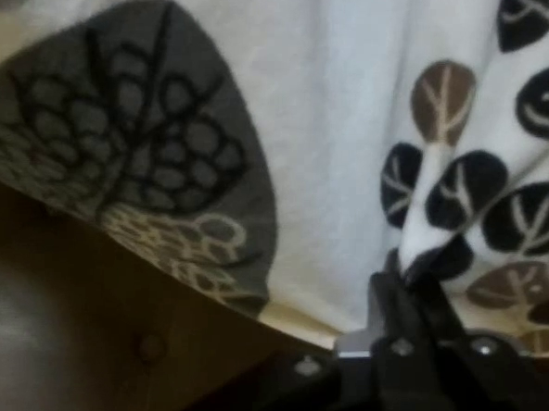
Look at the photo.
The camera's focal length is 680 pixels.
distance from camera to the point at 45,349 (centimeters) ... 48.6
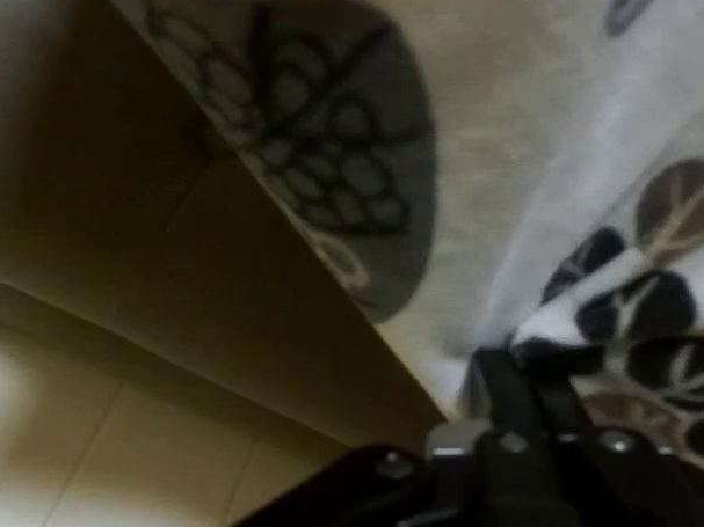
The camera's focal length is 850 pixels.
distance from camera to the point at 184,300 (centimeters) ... 39.3
